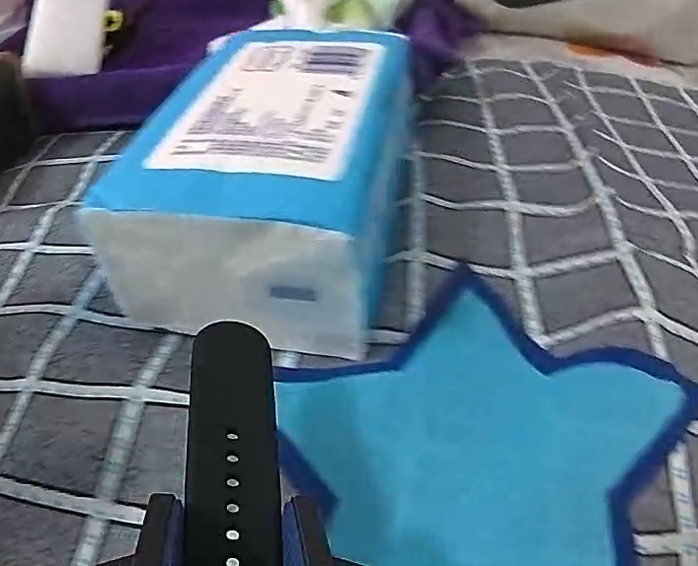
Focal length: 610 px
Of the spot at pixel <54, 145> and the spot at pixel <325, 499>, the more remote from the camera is the spot at pixel <54, 145>.
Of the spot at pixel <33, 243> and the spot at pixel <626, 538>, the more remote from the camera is the spot at pixel <33, 243>.
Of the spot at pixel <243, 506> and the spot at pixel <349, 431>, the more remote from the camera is the spot at pixel <349, 431>.
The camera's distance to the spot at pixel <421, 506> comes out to 15 cm.
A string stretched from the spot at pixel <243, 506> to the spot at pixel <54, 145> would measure 29 cm.
